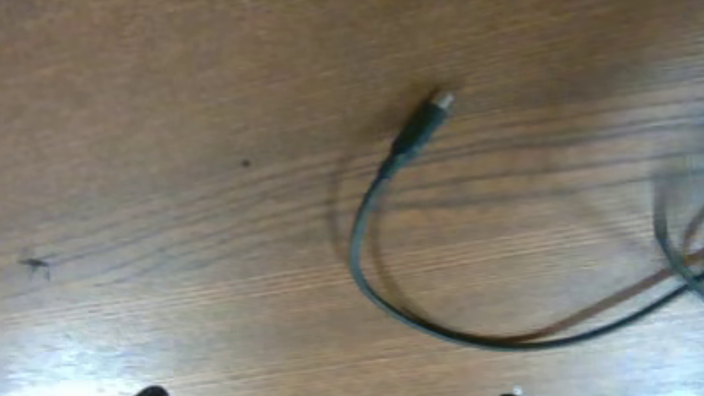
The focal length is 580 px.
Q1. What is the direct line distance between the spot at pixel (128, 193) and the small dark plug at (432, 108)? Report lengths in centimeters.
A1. 13.5 centimeters

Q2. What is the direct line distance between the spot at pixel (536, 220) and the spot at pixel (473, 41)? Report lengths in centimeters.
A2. 8.0 centimeters

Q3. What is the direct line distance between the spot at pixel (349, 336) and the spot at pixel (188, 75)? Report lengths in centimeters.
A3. 13.7 centimeters

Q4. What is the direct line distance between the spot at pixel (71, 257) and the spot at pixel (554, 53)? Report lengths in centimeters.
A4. 22.7 centimeters

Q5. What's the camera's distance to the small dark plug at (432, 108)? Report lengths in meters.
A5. 0.232 meters

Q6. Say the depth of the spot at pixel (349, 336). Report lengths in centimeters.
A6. 27.0 centimeters

